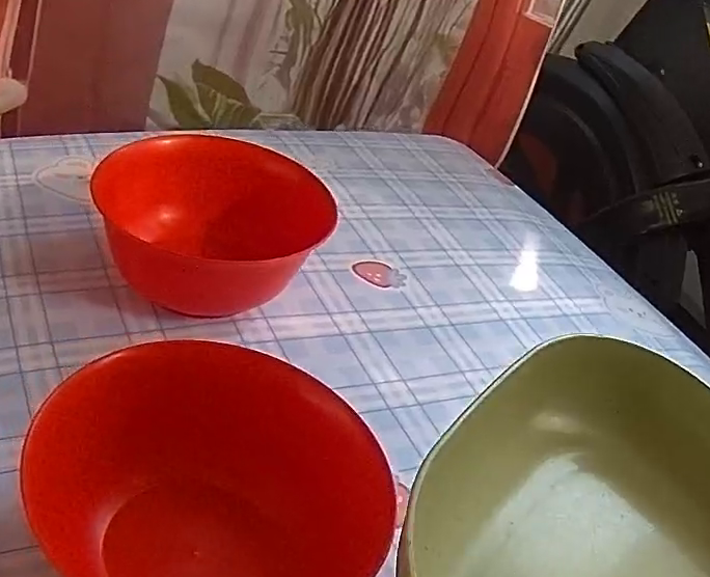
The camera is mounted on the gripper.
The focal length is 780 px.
- the point at (501, 42) camera distance: 70.0 centimeters
- the point at (137, 14) z-depth: 55.7 centimeters
- camera distance the point at (391, 305) minus the point at (313, 544): 14.2 centimeters
- distance between the point at (162, 465) and the point at (391, 305): 16.1 centimeters
- camera-to-point at (162, 465) distance: 24.5 centimeters
